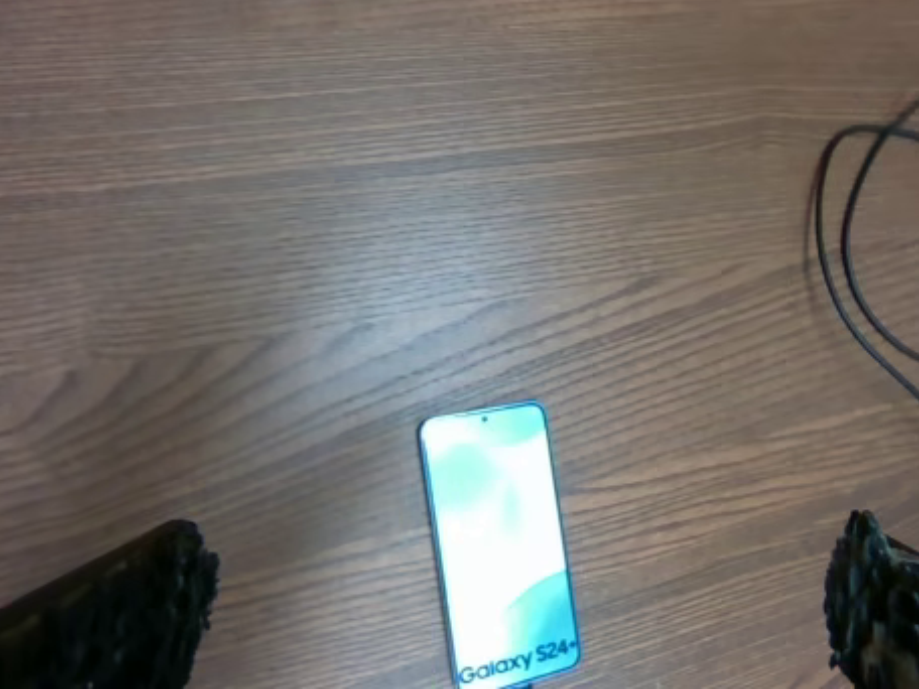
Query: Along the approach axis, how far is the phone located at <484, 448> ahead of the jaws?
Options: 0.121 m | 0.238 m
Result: 0.238 m
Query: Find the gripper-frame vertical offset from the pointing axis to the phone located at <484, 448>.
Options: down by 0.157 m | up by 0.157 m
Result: down by 0.157 m
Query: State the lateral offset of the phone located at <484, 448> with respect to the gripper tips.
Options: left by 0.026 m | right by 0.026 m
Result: left by 0.026 m
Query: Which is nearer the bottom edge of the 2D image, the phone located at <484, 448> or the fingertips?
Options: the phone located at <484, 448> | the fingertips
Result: the fingertips
